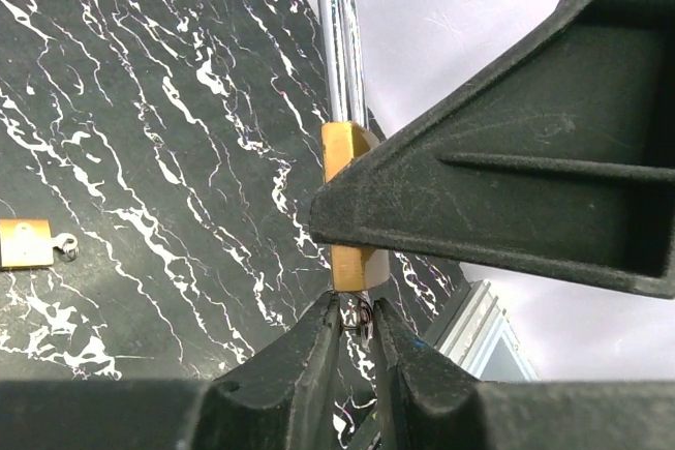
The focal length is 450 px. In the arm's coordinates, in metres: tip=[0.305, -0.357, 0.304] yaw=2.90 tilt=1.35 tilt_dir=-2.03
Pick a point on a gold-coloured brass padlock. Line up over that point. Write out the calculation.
Gold-coloured brass padlock: at (29, 243)
Spot straight below the gripper: (353, 305)
Offset right in the image ≈ -0.068 m
Offset up in the image ≈ 0.089 m
Image right, in the arm's axes = (cos(yaw), sin(yaw)) = (cos(2.90), sin(2.90)) = (-0.971, 0.239)
Image up, in the arm's axes = (-sin(yaw), cos(yaw)) = (-0.239, -0.971)
Move = offset right × image right + offset up × image up = -0.068 × (-0.971, 0.239) + 0.089 × (-0.239, -0.971) = (0.045, -0.103) m
Target = tip + move = (0.305, -0.357) + (0.045, -0.103) = (0.350, -0.460) m
Distance to move = √(0.045² + (-0.103)²) = 0.112 m
Lined up to begin with (within 0.02 m)? 0.112 ≥ 0.02, so no
